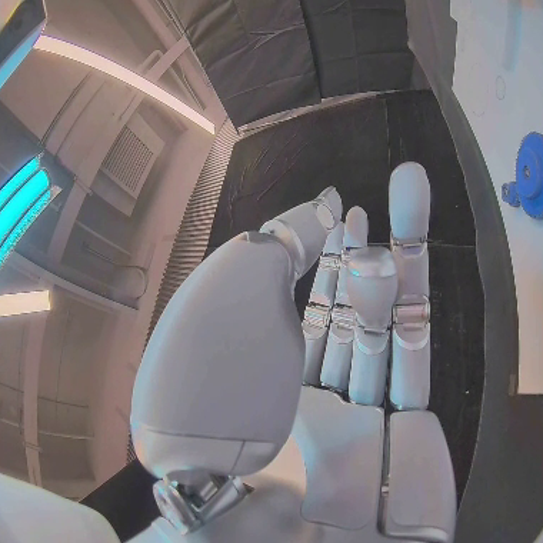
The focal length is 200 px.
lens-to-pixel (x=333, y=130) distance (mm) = 914
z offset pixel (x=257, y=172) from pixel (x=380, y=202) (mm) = 401
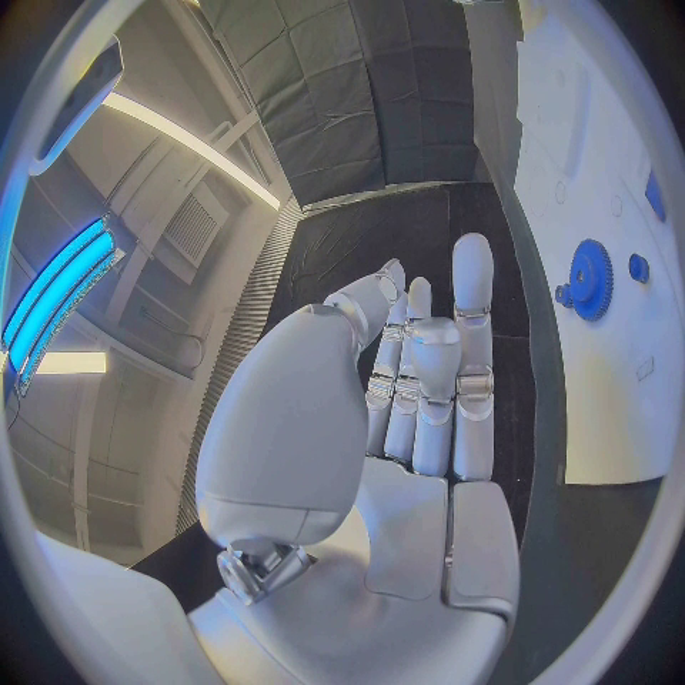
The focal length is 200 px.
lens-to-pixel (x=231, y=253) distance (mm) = 1594
